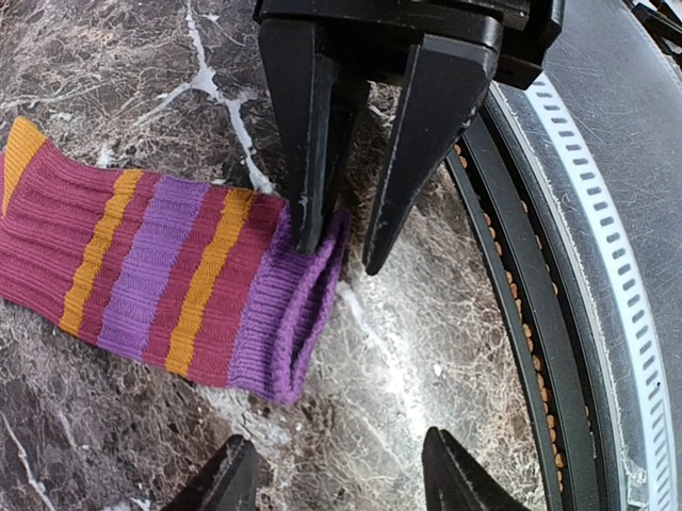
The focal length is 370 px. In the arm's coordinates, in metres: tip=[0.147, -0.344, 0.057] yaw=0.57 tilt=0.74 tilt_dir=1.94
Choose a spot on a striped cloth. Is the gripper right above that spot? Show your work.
Striped cloth: at (178, 276)
Where the gripper would land: (319, 427)
Offset right in the image ~ -0.056 m
Offset up in the image ~ 0.059 m
Image right, in the arm's axes = (cos(yaw), sin(yaw)) = (cos(0.57), sin(0.57)) = (0.842, 0.540)
Image up, in the arm's axes = (-sin(yaw), cos(yaw)) = (-0.540, 0.842)
Move = offset right * image right + offset up * image up = -0.056 * (0.842, 0.540) + 0.059 * (-0.540, 0.842) = (-0.079, 0.019) m
Target = tip + move = (0.147, -0.344) + (-0.079, 0.019) = (0.068, -0.325) m
Length of the move = sqrt((-0.079)**2 + 0.019**2) = 0.081 m
Lined up (within 0.02 m)? 0.081 >= 0.02, so no
